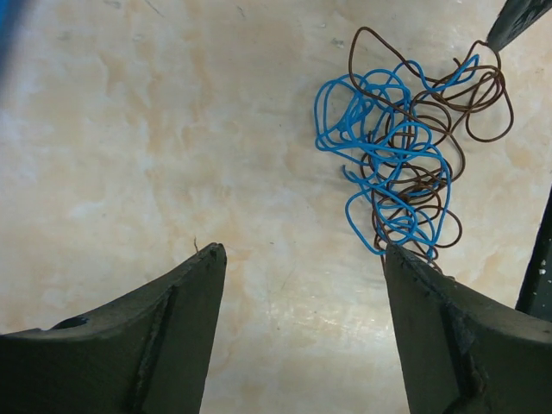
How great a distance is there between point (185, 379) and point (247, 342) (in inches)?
6.65

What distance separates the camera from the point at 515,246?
0.805ft

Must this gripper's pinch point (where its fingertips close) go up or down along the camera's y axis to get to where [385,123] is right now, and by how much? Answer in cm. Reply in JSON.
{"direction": "up", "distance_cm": 7.4}

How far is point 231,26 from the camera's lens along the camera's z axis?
24.0cm

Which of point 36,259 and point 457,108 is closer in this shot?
point 457,108

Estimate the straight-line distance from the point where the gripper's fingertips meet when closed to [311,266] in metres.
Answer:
0.110

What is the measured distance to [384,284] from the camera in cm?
25.4

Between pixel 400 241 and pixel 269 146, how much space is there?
0.107 meters

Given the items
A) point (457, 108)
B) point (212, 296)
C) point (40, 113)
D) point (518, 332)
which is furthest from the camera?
point (40, 113)

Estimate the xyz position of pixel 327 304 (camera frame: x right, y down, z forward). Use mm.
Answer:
(36, 68, 259)

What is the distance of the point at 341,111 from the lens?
242 mm

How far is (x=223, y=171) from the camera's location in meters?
0.252

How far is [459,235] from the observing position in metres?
0.246

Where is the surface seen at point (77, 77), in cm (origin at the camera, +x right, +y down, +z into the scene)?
(-12.9, -8.4, 25.1)

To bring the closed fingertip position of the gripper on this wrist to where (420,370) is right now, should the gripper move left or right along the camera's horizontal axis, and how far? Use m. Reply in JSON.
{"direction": "right", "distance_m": 0.029}

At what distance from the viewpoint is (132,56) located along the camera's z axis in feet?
0.810

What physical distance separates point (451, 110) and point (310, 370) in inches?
8.05

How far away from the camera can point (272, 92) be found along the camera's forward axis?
244mm

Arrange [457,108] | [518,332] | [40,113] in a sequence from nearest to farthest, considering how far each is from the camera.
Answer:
[518,332]
[457,108]
[40,113]

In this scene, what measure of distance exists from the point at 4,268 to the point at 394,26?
0.310 meters

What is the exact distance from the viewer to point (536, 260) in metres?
0.246

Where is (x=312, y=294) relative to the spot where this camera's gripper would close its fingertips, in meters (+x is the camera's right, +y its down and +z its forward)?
(0.014, 0.042, 0.110)

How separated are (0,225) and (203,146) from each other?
0.491 feet

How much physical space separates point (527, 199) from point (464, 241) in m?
0.051

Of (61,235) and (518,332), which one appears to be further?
(61,235)

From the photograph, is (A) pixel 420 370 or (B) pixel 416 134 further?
(B) pixel 416 134

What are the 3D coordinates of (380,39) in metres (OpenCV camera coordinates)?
(0.068, -0.109, 0.237)
